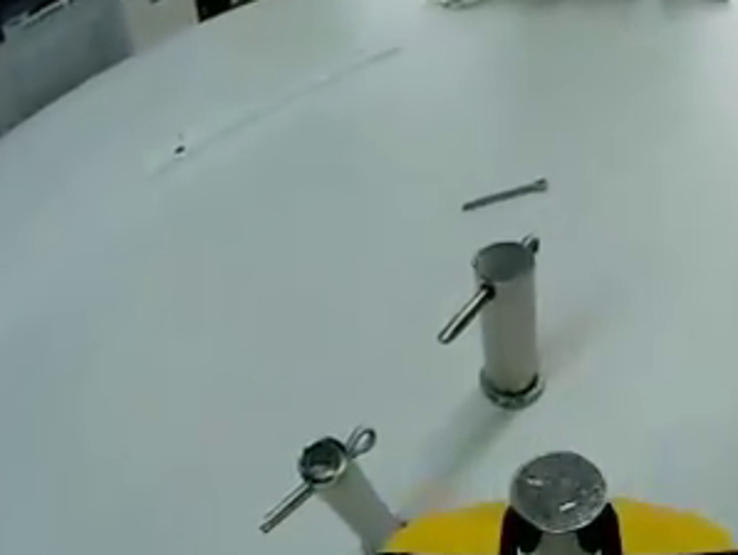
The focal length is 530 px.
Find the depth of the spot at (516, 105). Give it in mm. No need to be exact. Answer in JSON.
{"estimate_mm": 383}
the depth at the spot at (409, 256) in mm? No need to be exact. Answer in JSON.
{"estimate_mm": 273}
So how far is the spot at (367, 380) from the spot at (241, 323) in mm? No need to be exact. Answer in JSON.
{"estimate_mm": 81}
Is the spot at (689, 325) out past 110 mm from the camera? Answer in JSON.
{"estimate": true}
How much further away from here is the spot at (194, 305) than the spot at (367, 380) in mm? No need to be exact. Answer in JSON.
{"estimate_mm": 64}
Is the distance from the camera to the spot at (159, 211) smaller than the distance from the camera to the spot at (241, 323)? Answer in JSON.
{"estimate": false}
